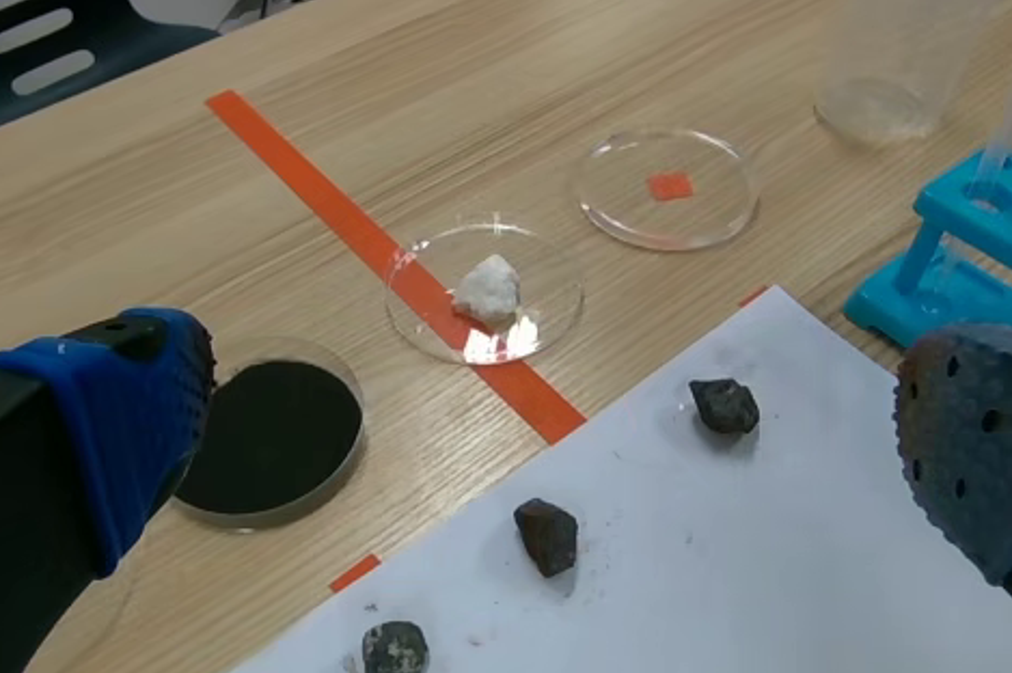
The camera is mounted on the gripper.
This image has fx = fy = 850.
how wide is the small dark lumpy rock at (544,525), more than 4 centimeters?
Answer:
Nope
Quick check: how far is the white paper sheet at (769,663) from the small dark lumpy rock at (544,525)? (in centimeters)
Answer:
Close to 8.6 centimeters.
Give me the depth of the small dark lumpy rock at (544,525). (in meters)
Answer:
Roughly 0.295 meters from the viewpoint.
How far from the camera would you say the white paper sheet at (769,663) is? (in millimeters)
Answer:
Close to 280 millimeters.
